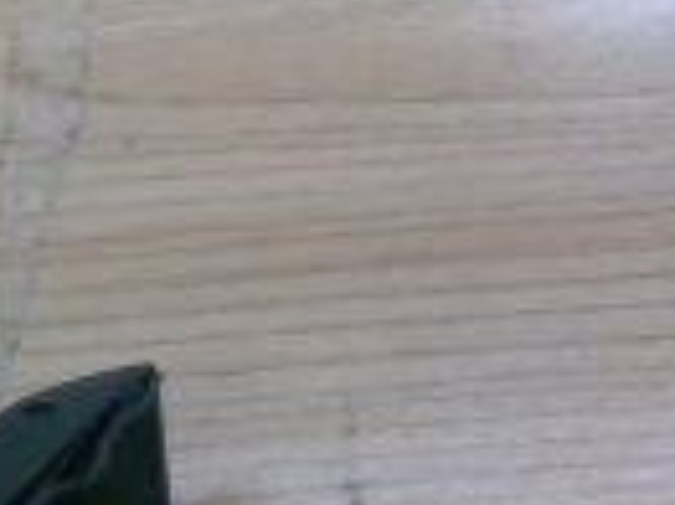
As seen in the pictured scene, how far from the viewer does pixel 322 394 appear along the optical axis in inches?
4.47

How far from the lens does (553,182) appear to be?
12.3 cm

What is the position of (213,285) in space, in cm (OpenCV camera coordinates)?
(-1.2, 0.4, 12.3)

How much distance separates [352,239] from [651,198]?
0.108 feet

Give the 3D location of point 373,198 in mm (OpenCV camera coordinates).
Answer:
(4, -6, 126)

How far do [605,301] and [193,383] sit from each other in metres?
0.043

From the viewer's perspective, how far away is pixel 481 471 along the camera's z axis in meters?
0.106

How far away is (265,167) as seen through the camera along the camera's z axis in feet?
0.427

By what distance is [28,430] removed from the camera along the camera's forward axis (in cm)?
8.2

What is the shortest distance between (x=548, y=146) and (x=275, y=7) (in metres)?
0.040

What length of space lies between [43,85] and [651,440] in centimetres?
8.3

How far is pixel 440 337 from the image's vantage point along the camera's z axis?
11.5 centimetres

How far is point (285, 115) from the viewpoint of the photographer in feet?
0.440

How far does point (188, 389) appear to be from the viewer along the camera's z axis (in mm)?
116

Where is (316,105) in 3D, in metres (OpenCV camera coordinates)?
(-0.002, -0.017, 0.134)

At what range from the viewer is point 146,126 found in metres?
0.136
